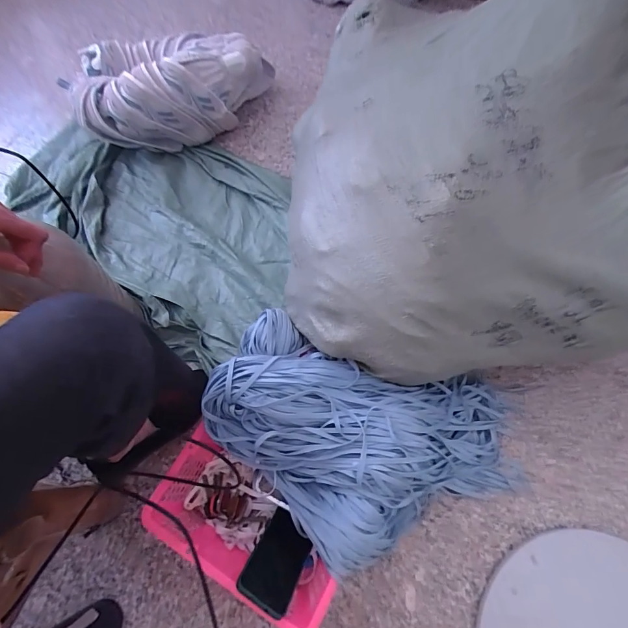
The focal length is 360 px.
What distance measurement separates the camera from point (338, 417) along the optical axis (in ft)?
1.788

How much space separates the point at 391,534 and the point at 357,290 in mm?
365

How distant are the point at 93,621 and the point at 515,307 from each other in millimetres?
727

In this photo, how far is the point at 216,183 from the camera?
0.869 m

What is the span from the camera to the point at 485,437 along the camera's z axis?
670 mm

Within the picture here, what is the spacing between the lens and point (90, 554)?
622 millimetres

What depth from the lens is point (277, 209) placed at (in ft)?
2.728

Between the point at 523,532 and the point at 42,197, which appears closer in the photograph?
the point at 523,532

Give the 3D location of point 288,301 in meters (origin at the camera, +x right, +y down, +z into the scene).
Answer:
(-0.043, -0.020, 0.607)

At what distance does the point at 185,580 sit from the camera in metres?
0.604

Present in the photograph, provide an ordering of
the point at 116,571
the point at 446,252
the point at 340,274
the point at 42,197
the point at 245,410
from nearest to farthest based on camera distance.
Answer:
the point at 446,252
the point at 340,274
the point at 245,410
the point at 116,571
the point at 42,197

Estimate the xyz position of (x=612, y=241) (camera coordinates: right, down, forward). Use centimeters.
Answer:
(37.5, -9.1, 45.9)

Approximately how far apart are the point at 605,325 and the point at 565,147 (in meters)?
0.242

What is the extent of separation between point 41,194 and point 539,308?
101.8 cm

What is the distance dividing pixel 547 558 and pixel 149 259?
93.3cm

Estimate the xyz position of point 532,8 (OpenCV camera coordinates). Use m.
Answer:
(0.274, -0.383, 0.458)

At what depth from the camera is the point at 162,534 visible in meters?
0.531

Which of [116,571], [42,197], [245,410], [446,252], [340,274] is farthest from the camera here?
[42,197]

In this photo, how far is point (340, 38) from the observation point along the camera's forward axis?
0.701 m

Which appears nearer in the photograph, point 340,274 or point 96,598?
point 340,274

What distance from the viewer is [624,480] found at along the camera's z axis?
655 millimetres

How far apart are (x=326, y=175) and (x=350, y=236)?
0.116 meters

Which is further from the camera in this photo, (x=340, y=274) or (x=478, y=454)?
(x=478, y=454)
